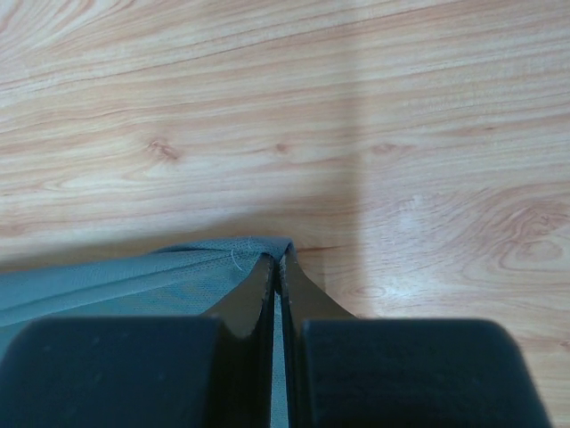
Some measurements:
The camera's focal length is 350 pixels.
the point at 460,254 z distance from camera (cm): 15.3
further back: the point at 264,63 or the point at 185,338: point at 264,63
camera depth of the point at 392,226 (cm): 15.5
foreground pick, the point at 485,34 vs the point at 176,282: point at 485,34
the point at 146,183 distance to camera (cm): 17.1
